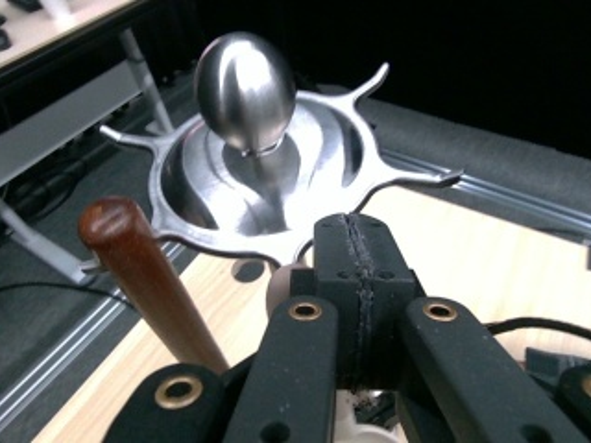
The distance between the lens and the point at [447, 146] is 1.7 m.
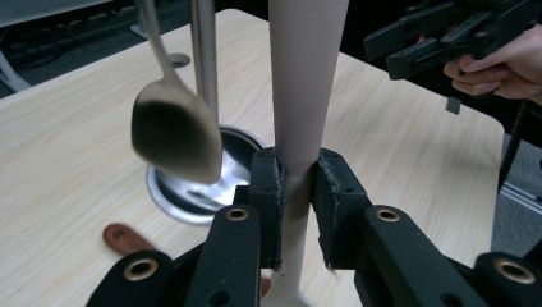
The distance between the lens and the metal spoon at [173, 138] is 0.2 m.
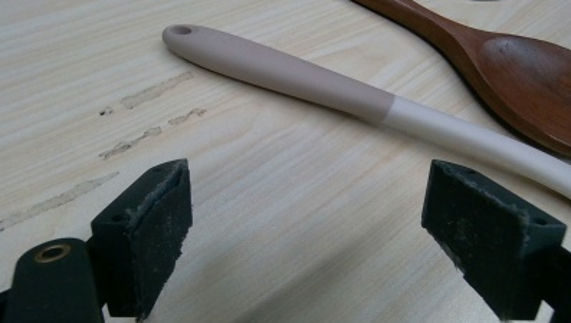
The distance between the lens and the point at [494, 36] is 0.2 m.
